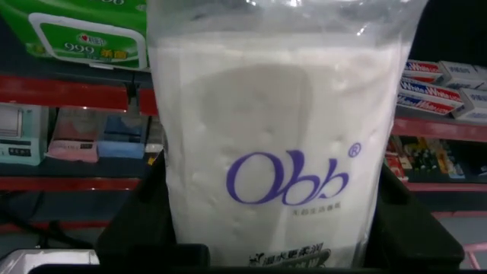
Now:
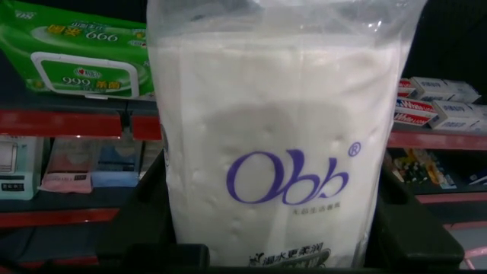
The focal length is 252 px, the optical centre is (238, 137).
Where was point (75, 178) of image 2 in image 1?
[81, 146]
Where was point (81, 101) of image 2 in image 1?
[85, 70]
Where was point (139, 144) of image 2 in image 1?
[146, 118]
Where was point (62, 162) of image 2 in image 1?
[68, 130]
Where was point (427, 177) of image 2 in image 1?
[436, 166]
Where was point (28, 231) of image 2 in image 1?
[37, 194]
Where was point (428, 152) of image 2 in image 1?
[441, 141]
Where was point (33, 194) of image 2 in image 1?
[40, 160]
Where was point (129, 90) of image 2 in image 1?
[136, 60]
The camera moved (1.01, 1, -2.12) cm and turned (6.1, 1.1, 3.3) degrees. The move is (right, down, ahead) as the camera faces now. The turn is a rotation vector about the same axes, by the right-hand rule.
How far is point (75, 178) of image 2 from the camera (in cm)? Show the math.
Match in image 1: (81, 146)
Lens distortion: small
Without the rotation = (81, 146) rotated by (-6.1, -1.1, -3.3) degrees = (74, 183)
Shift in y = 183 - 178 = 5 px, too small to triangulate
Depth by eye ~ 65.8 cm
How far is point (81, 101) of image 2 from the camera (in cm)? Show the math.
Match in image 1: (85, 70)
Lens distortion: small
Without the rotation = (85, 70) rotated by (-6.1, -1.1, -3.3) degrees = (79, 106)
Shift in y = 106 - 101 = 5 px, too small to triangulate
Depth by eye ~ 35.9 cm
